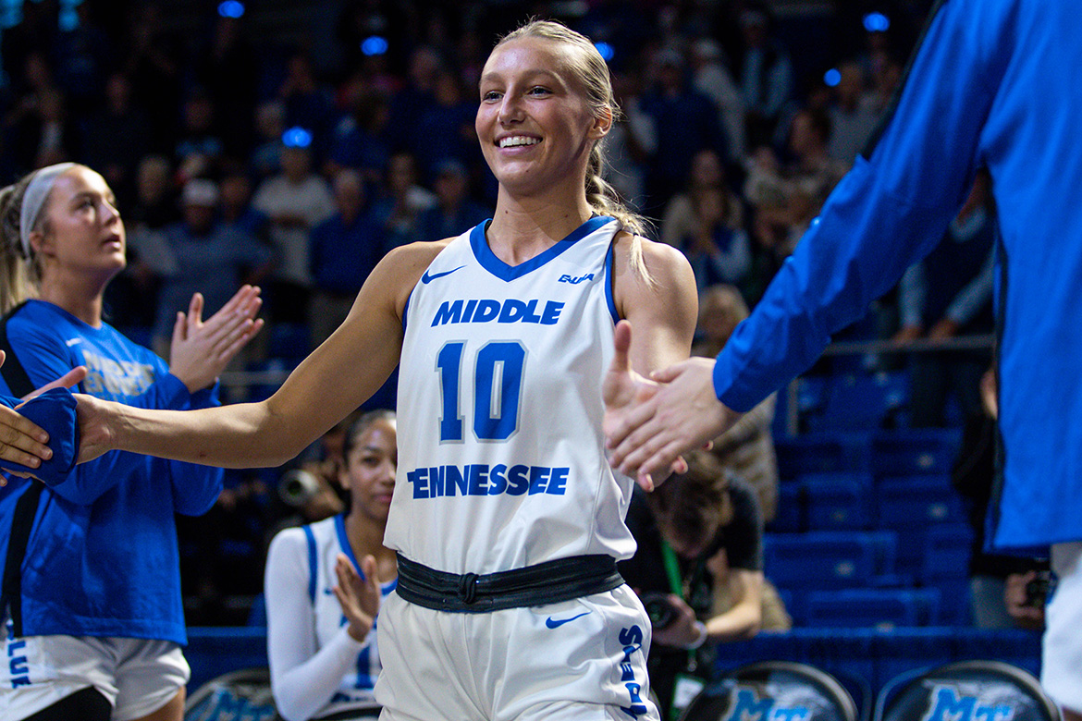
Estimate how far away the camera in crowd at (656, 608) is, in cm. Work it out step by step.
Edge pixels: (646, 592), (662, 629)
Actual size ≈ 13.2 cm
Apparent size = √((662 - 646)² + (629 - 592)²) = 40 px
Focal length ≈ 1190 px
Distance = focal length · actual size / apparent size = 1190 · 13.2 / 40 = 392.7 cm
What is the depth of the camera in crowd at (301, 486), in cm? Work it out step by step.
Edge pixels: (277, 488), (320, 488)
Actual size ≈ 20.4 cm
Apparent size = 320 - 277 = 43 px
Distance = focal length · actual size / apparent size = 1190 · 20.4 / 43 = 564.6 cm
